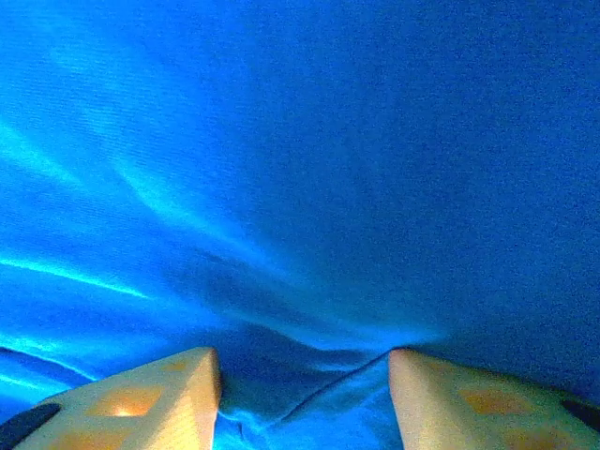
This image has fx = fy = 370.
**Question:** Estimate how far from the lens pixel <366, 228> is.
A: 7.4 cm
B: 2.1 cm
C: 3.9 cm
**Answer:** A

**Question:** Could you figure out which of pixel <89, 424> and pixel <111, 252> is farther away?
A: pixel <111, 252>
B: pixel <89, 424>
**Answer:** A

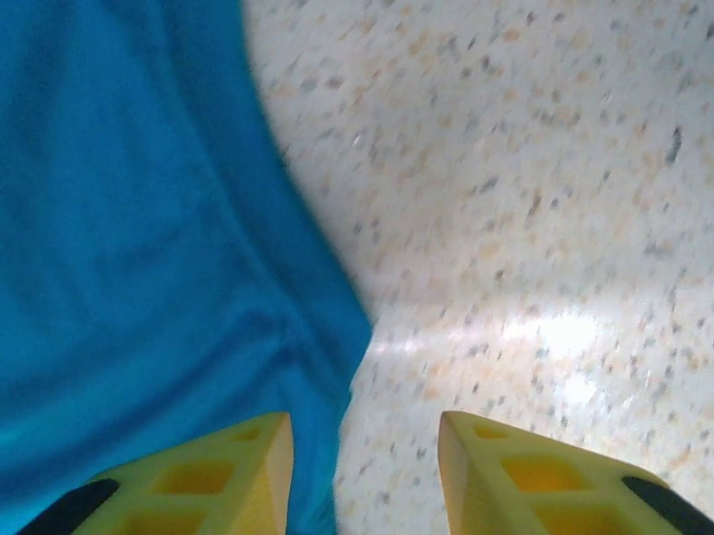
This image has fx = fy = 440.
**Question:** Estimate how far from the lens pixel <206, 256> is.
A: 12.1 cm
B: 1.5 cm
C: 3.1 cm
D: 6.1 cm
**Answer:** A

